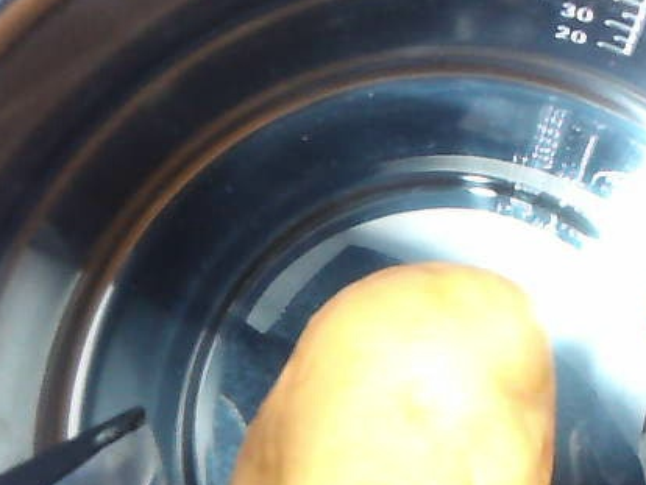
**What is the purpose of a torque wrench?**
A torque wrench is used to tighten a fastener to a specified torque.

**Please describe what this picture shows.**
The picture shows a smooth, rounded, potato-like object in a shiny round container with printed markings on its inner wall.

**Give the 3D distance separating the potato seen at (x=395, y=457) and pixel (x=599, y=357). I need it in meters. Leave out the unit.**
0.102

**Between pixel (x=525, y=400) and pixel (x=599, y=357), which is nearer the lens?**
pixel (x=525, y=400)

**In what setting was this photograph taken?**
Inside a shiny, round container

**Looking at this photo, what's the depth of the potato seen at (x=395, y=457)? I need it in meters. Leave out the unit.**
0.108

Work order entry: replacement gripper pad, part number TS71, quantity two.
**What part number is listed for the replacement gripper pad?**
TS71

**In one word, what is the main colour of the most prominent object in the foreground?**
Yellow

